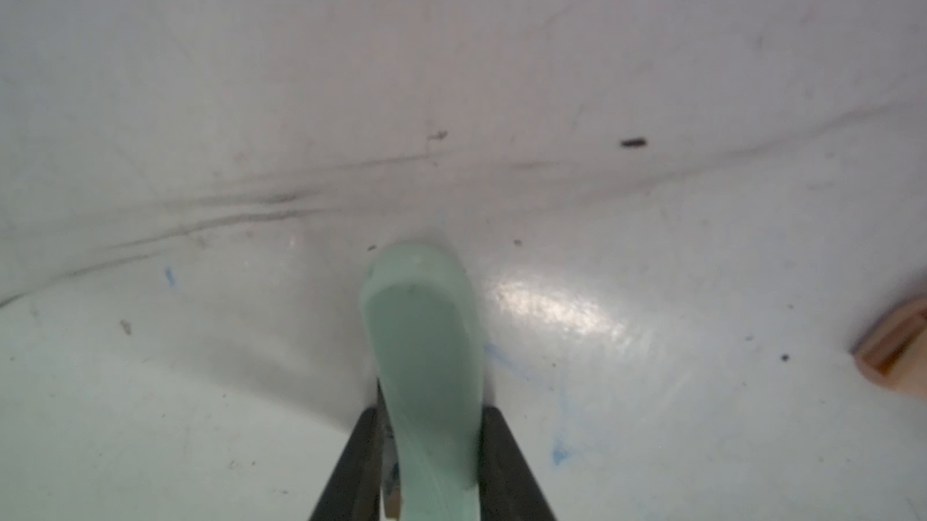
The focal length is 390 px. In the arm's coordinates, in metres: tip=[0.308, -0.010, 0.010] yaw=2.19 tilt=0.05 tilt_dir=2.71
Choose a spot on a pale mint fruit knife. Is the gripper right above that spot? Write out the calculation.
Pale mint fruit knife: at (422, 337)
Where the gripper would land: (414, 424)
Gap right in the picture ≈ 0.001 m
Gap up in the picture ≈ 0.030 m
Picture right, in the arm's axes = (cos(yaw), sin(yaw)) = (cos(2.19), sin(2.19)) = (-0.580, 0.814)
Picture up, in the arm's axes = (-sin(yaw), cos(yaw)) = (-0.814, -0.580)
Move = gap right × picture right + gap up × picture up = 0.001 × (-0.580, 0.814) + 0.030 × (-0.814, -0.580) = (-0.025, -0.017) m
Target = tip + move = (0.308, -0.010) + (-0.025, -0.017) = (0.283, -0.027) m
Distance to move = √((-0.025)² + (-0.017)²) = 0.030 m
Lined up (within 0.02 m)? 0.030 ≥ 0.02, so no
